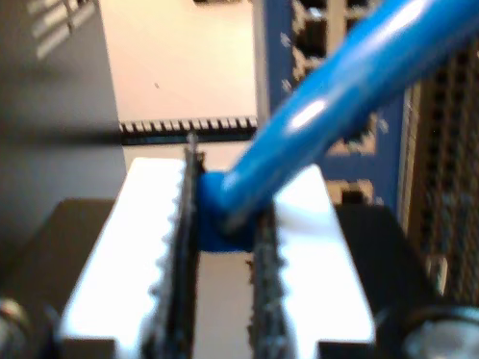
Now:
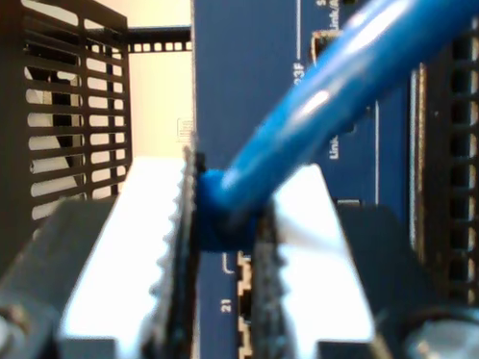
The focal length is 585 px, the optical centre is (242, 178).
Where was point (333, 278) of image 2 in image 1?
on the gripper
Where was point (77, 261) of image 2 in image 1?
on the gripper
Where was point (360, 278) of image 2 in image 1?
on the gripper
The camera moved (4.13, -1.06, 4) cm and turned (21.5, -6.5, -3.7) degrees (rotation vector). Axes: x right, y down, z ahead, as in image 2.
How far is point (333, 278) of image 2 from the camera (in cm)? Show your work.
Match in image 1: it moves with the camera, so can't triangulate
Estimated depth ≈ 7.7 cm
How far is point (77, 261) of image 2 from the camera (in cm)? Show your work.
Match in image 1: it moves with the camera, so can't triangulate
Estimated depth ≈ 7.9 cm
